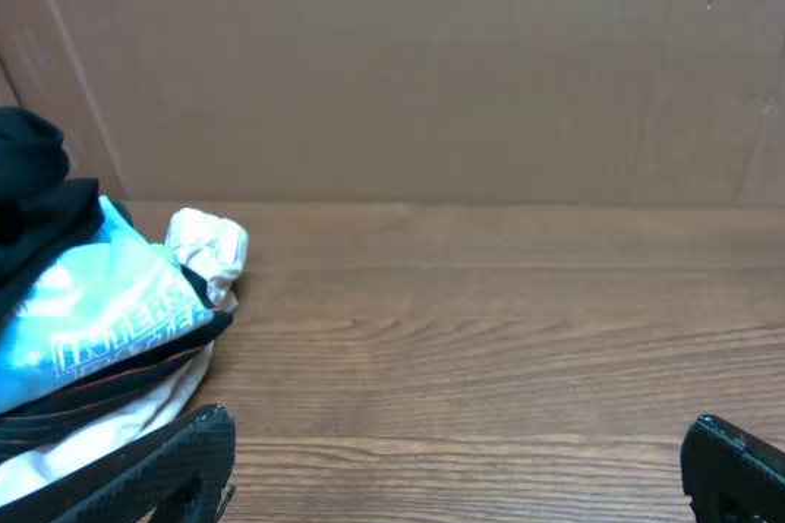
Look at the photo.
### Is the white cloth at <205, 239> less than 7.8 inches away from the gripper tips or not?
No

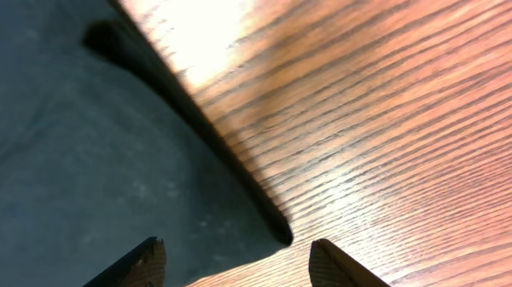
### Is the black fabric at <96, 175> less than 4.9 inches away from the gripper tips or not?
Yes

